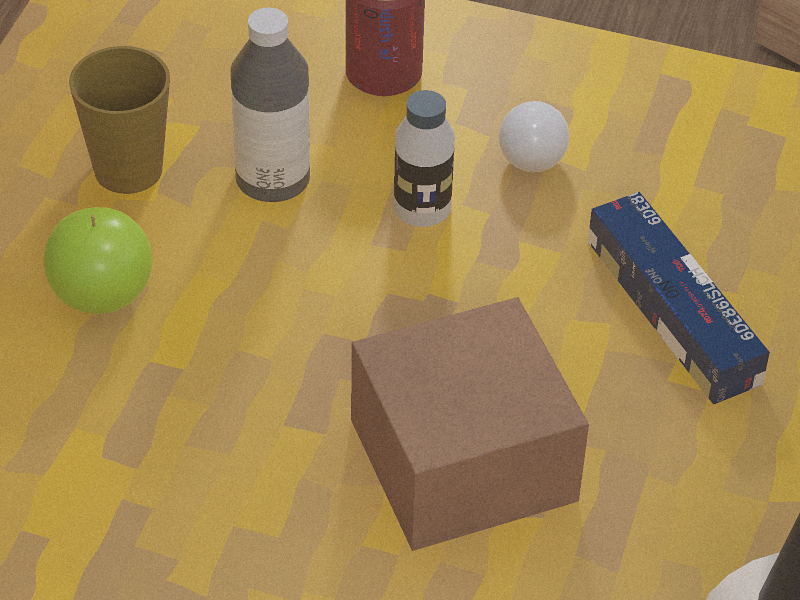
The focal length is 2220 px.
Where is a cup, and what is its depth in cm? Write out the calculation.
Position in the image: (128, 133)
Edges: (119, 46), (119, 192)
Apparent size = 192 - 46 = 146 px
Actual size ~ 11.6 cm
Depth = focal length * actual size / apparent size = 2220 * 11.6 / 146 = 176.4 cm
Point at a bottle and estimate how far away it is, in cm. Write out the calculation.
Position in the image: (424, 161)
Edges: (395, 157), (453, 159)
Apparent size = sqrt((453 - 395)**2 + (159 - 157)**2) = 58 px
Actual size ~ 4.5 cm
Depth = focal length * actual size / apparent size = 2220 * 4.5 / 58 = 172.2 cm
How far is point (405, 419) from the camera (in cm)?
150.4
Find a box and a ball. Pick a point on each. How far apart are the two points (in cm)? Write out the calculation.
Box: at (678, 298), depth ~ 165.1 cm
Ball: at (534, 136), depth ~ 175.2 cm
Offset across the image ~ 16.3 cm
Depth offset = 175.2 - 165.1 = 10.1 cm
Total distance = sqrt(offset across the image**2 + depth offset**2) = sqrt(16.3**2 + 10.1**2) = 19.2 cm
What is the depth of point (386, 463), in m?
1.544
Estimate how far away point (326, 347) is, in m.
1.663
